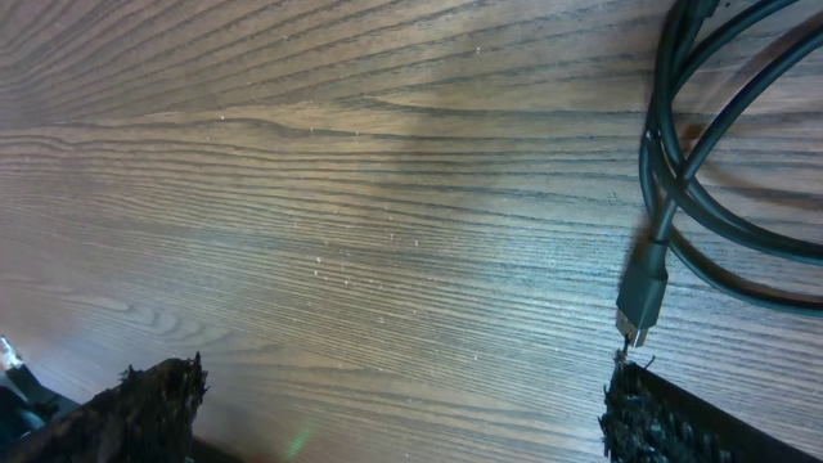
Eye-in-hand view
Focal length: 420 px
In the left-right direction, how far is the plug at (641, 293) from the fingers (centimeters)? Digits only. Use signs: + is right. +8.3
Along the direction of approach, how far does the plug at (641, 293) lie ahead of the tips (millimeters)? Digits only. 54
